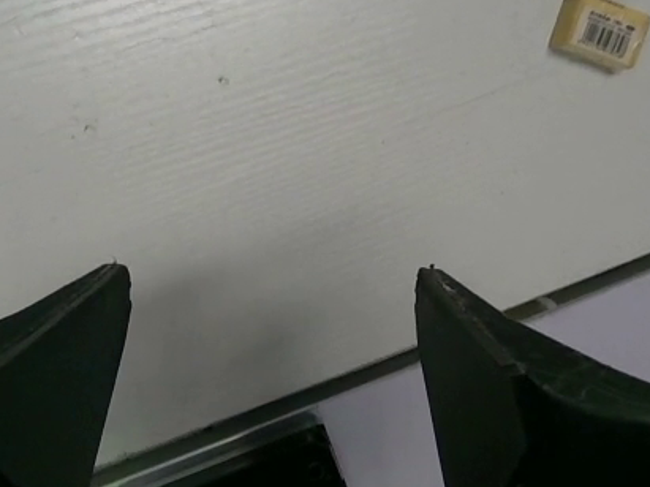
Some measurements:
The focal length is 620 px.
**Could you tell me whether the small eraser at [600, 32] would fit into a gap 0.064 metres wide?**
yes

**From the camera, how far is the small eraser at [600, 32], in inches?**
9.6 inches

